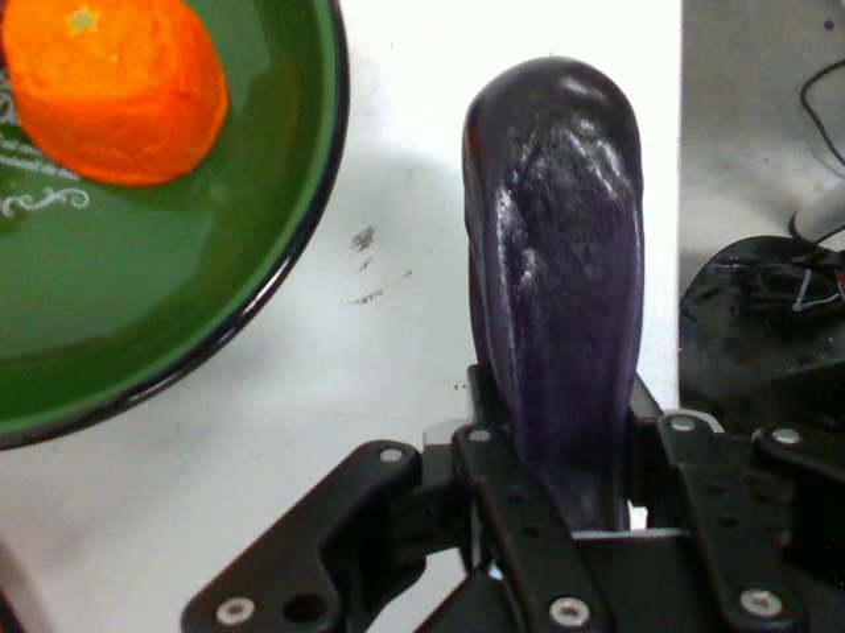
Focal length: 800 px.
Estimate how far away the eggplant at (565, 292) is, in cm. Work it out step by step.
Real size ≈ 3.3 cm
Opposite edges: (478, 294), (642, 292)
Size in the image = √((642 − 478)² + (294 − 292)²) = 164 px
Depth = focal length × real size / size in the image = 800 × 3.3 / 164 = 16.1 cm
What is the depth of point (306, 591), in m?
0.106
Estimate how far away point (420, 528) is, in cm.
14.5
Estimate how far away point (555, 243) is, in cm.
16.0
